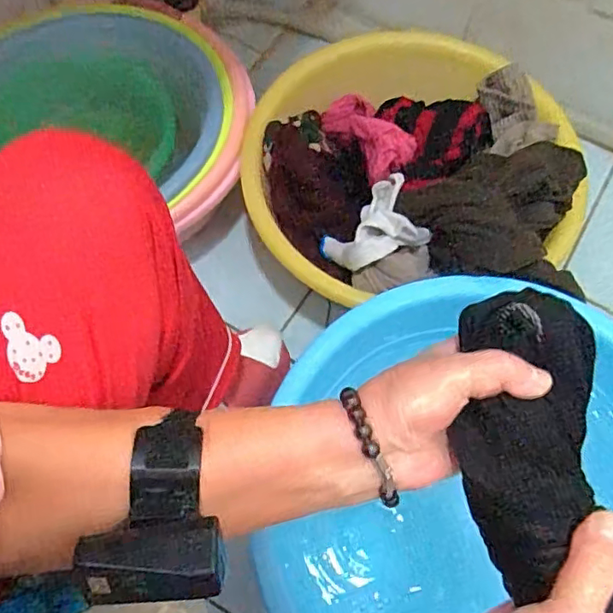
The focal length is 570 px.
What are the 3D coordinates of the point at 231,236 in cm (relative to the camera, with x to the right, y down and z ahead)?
(-10.6, -9.9, 82.3)

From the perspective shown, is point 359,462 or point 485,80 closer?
point 359,462

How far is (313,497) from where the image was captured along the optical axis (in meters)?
0.317

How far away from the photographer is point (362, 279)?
679 millimetres

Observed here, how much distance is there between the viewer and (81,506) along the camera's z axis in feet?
0.970

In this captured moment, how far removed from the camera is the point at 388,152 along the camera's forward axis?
0.712 metres

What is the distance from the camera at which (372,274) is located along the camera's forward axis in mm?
676

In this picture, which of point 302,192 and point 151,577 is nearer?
point 151,577

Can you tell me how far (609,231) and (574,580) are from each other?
2.468 ft

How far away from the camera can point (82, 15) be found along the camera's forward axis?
0.783m

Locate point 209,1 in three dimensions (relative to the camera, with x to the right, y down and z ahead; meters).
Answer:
(-0.163, -0.516, 1.000)

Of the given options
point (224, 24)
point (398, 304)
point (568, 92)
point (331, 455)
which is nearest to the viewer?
point (331, 455)

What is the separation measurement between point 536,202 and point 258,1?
650 millimetres

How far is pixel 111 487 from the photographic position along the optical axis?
0.301 m

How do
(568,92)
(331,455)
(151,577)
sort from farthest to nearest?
(568,92)
(331,455)
(151,577)

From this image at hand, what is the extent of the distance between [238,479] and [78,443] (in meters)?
0.086

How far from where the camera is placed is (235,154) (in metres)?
0.733

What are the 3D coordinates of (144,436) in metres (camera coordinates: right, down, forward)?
(-0.087, 0.070, 0.310)

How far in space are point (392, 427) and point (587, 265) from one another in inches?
26.78

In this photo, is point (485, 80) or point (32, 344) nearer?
point (32, 344)

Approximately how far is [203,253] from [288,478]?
0.573m

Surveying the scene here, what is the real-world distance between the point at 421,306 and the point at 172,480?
0.374 meters

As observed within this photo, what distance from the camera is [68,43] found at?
78.4cm
